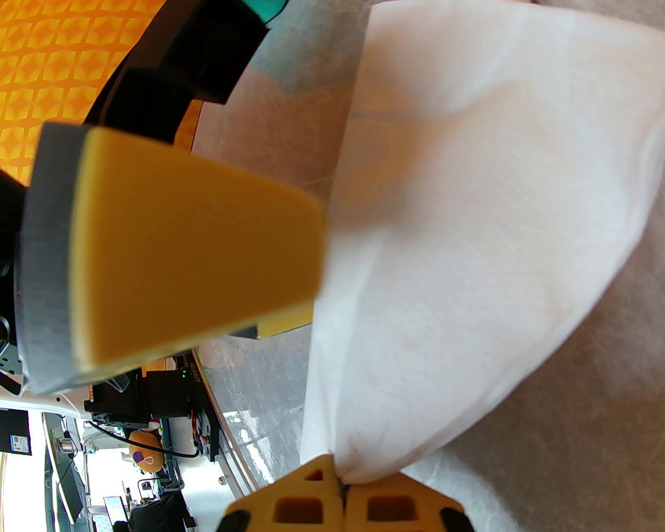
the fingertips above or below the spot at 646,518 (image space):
above
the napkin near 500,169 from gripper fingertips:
9 centimeters
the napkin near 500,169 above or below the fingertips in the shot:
above
